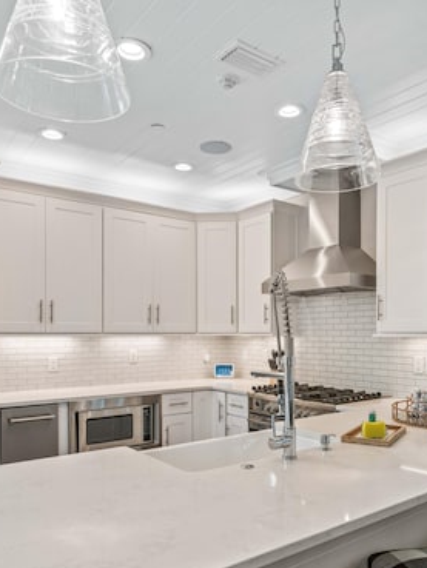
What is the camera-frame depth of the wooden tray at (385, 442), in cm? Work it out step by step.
Edge pixels: (340, 436), (403, 435)
True span across the line of sight ≈ 26.8 cm
Span in pixels = √((403 − 340)² + (436 − 435)²) = 63 px
Focal length ≈ 480 px
Distance = focal length × true span / span in pixels = 480 × 26.8 / 63 = 204.2 cm
